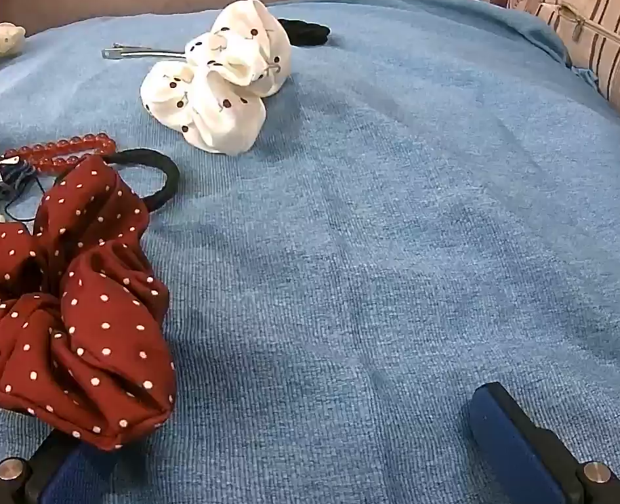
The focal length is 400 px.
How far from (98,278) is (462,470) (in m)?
0.10

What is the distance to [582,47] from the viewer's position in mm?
339

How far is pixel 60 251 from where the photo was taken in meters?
0.10

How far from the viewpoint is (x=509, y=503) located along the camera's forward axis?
0.08 metres

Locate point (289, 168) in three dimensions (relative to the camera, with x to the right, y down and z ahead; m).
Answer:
(-0.009, -0.035, 0.169)

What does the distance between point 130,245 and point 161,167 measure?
0.238ft

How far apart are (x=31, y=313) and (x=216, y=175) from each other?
0.336ft

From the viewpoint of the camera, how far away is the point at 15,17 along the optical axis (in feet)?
1.17

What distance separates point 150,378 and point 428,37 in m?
0.36

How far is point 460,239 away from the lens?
5.71 inches

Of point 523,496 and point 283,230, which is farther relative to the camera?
point 283,230

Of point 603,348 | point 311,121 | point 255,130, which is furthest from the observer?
point 311,121

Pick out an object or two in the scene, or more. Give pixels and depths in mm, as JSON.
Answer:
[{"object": "slim metal hair clip", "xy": [143, 52], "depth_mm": 259}, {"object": "white dotted scrunchie", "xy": [225, 84], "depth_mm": 147}, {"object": "puffy red polka-dot scrunchie", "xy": [67, 314], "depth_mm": 79}]

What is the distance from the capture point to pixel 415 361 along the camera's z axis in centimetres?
11.1

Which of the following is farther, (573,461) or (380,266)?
(380,266)

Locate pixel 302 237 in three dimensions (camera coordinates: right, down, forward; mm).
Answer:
(-3, -5, 142)

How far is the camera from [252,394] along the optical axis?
0.337 ft

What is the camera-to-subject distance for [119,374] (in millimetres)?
73
